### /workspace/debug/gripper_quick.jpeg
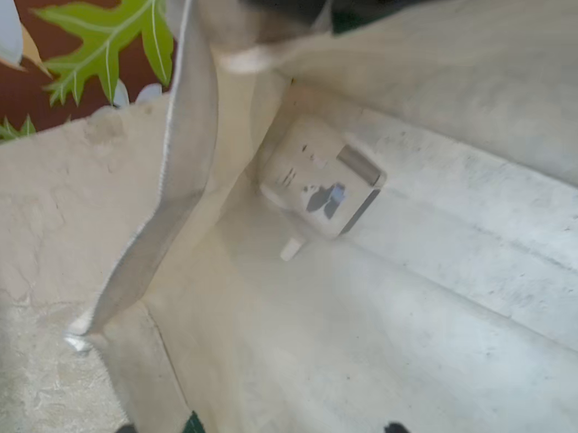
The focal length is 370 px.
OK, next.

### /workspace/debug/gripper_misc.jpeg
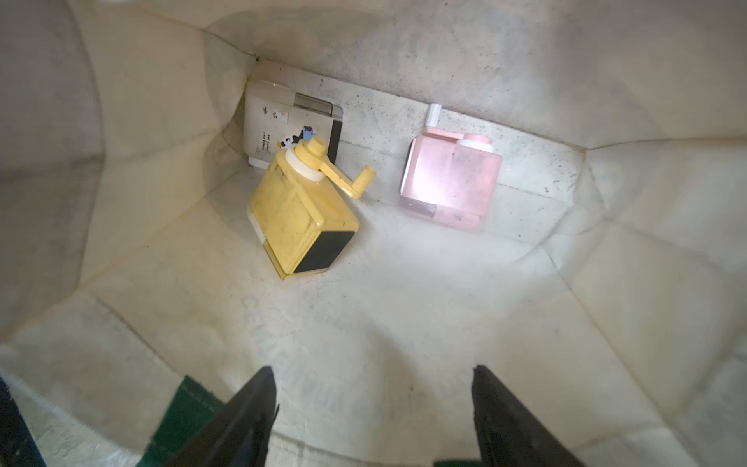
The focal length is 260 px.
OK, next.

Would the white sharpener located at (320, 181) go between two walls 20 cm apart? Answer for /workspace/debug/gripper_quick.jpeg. yes
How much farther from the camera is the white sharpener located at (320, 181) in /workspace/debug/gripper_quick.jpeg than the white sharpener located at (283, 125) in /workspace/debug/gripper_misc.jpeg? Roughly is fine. 5 cm
